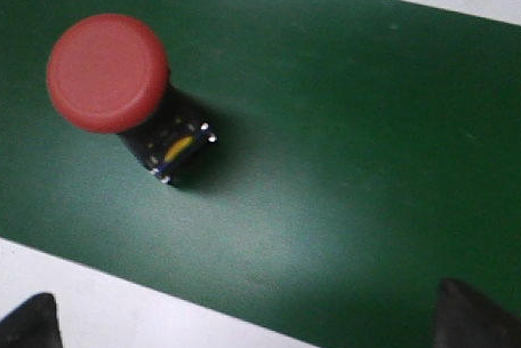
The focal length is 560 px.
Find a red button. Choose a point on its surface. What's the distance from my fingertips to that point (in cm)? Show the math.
Where the fingertips would meet: at (256, 331), depth: about 11.7 cm
Red button: at (106, 64), depth: about 16.1 cm
Forward = object depth - fingertip depth = 16.1 - 11.7 = 4.4 cm
Right of the fingertips: about -4.2 cm
Down from the fingertips: about -6.4 cm
Total distance = sqrt(forward^2 + right^2 + down^2) = sqrt(4.4^2 + (-4.2)^2 + (-6.4)^2) = 8.8 cm
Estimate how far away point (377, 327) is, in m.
0.214
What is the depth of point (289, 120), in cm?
23.5
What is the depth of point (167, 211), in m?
0.234
